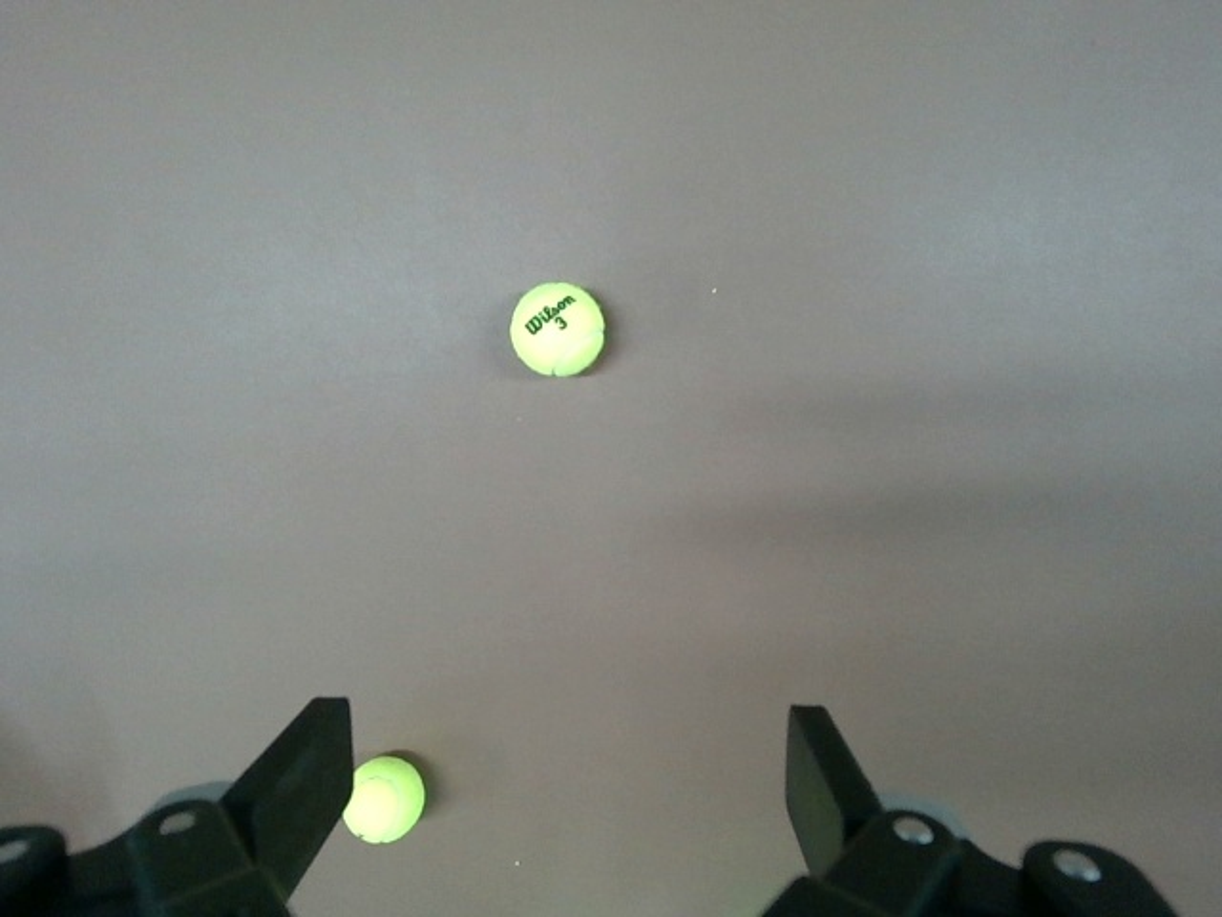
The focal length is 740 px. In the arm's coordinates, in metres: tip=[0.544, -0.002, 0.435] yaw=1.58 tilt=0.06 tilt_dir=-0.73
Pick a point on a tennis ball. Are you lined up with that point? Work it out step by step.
Tennis ball: pixel (558, 323)
Going straight down, the gripper lands at: (627, 470)
Offset right in the picture ≈ -0.045 m
Offset up in the picture ≈ 0.113 m
Picture right, in the arm's axes = (cos(yaw), sin(yaw)) = (cos(1.58), sin(1.58)) = (-0.009, 1.000)
Picture up, in the arm's axes = (-sin(yaw), cos(yaw)) = (-1.000, -0.009)
Move = offset right × picture right + offset up × picture up = -0.045 × (-0.009, 1.000) + 0.113 × (-1.000, -0.009) = (-0.113, -0.046) m
New position = tip + move = (0.544, -0.002) + (-0.113, -0.046) = (0.431, -0.048) m
Distance to move = √((-0.113)² + (-0.046)²) = 0.122 m
Lined up (within 0.02 m)? 0.122 ≥ 0.02, so no
